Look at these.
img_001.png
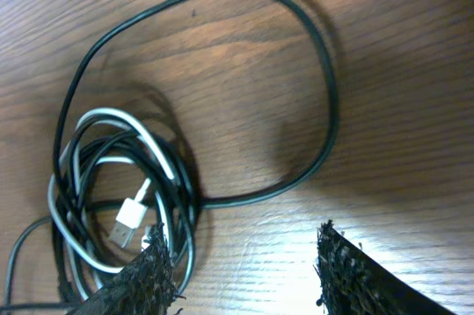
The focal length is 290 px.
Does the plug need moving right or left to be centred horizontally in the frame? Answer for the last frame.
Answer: right
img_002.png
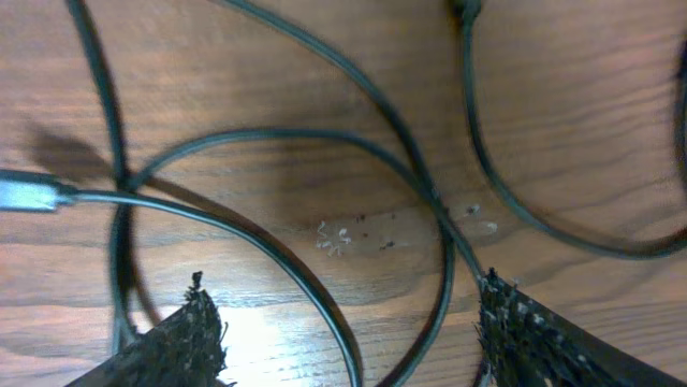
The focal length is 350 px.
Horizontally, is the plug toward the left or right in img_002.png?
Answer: left
